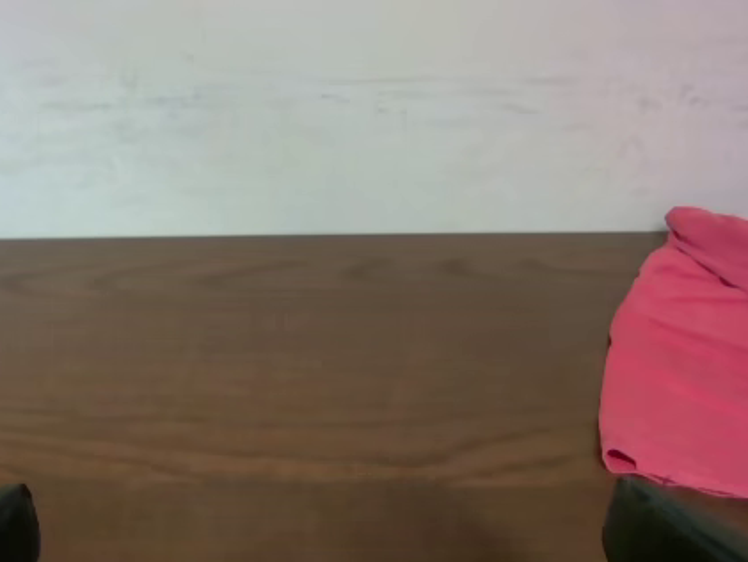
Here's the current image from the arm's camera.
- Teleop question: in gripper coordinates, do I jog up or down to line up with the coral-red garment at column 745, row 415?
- Down.
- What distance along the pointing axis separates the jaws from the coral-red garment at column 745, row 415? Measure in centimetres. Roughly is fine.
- Roughly 21 centimetres.
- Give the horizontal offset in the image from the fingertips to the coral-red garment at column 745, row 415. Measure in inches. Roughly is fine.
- Right by 10 inches.
